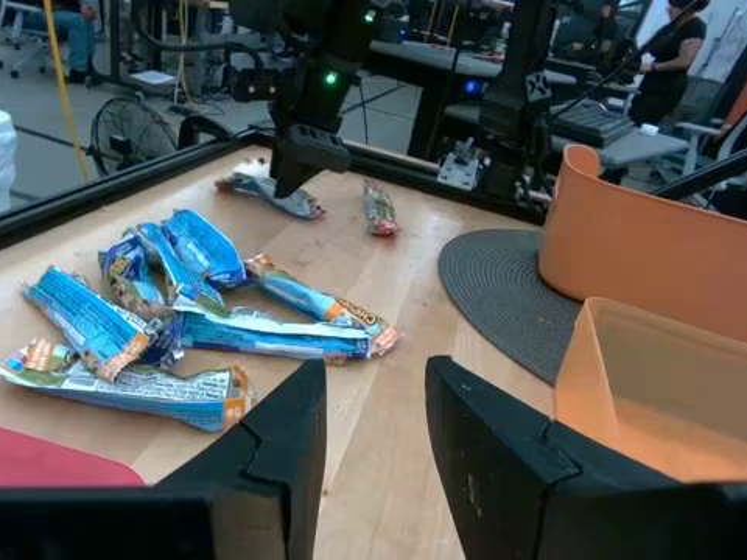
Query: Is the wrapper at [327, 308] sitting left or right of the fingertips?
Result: left
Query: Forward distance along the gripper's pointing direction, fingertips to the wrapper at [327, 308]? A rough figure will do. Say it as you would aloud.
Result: twenty-four centimetres
